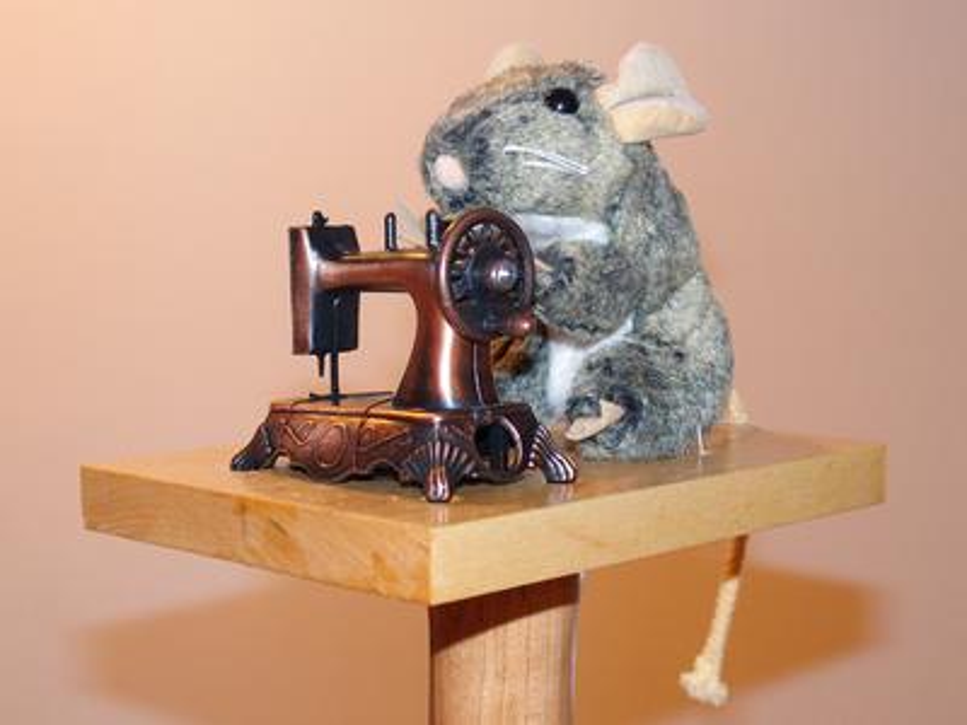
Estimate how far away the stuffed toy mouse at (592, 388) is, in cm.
51.6
